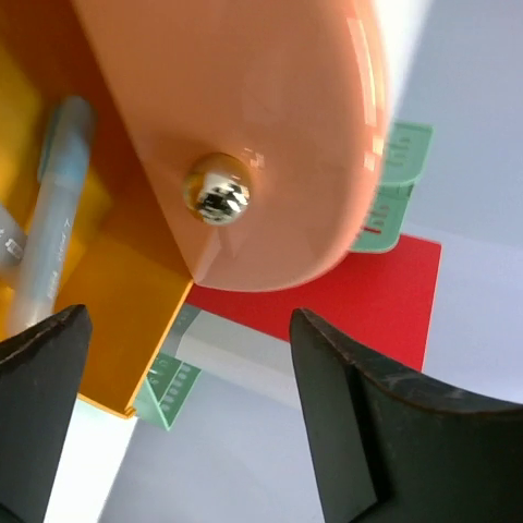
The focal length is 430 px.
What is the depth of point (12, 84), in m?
0.18
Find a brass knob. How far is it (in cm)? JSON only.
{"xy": [217, 182], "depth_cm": 13.2}
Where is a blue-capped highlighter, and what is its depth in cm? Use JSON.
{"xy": [64, 162], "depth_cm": 19.6}
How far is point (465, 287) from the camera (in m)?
0.66
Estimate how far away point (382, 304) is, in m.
0.38
